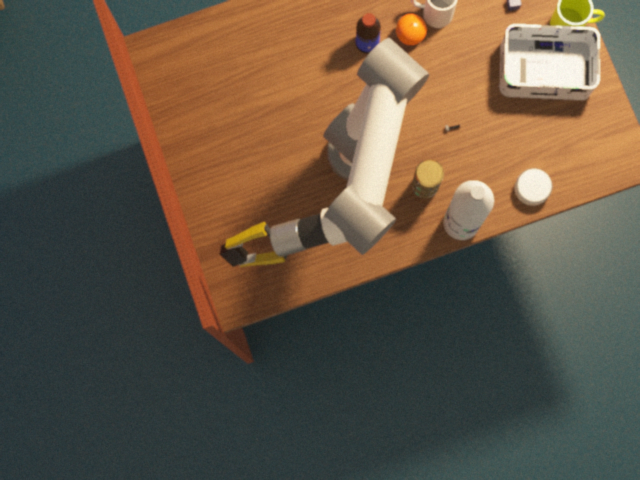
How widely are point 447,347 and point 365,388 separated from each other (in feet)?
0.944

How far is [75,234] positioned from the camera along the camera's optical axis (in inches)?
134.22

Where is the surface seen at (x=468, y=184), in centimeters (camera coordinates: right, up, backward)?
(32.2, 12.0, -229.4)

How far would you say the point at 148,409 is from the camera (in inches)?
129.98

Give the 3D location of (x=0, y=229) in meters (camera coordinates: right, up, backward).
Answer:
(-1.032, 0.034, -3.417)

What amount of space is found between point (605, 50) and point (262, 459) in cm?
158.7

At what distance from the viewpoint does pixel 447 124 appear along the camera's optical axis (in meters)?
2.582

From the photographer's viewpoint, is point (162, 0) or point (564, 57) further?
point (162, 0)

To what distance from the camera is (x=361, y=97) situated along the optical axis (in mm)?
2297

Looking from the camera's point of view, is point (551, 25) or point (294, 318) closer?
point (551, 25)

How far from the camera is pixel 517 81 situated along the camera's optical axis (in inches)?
102.17

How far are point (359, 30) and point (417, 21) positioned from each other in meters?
0.154

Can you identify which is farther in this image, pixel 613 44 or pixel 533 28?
pixel 613 44

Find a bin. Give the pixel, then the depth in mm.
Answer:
(549, 62), 2602 mm

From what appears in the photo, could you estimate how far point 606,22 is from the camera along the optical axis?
11.501 ft

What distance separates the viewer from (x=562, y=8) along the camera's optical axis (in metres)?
2.625

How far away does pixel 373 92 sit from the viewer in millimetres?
2213

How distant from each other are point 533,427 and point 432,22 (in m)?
1.352
